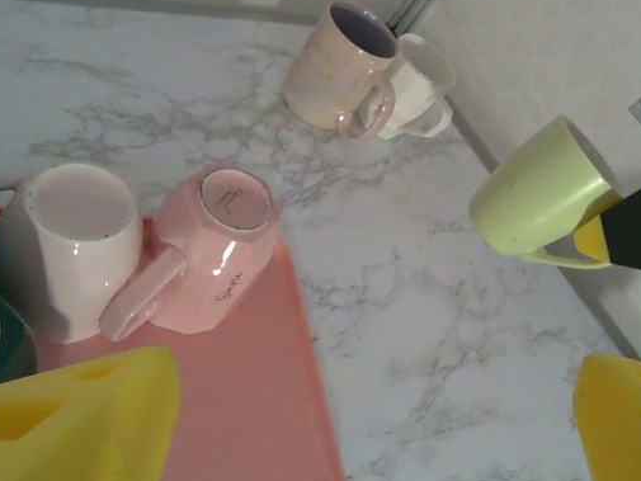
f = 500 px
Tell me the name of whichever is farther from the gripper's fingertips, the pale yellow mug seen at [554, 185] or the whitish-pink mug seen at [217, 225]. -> pale yellow mug
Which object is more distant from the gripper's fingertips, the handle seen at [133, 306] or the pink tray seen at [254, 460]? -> pink tray
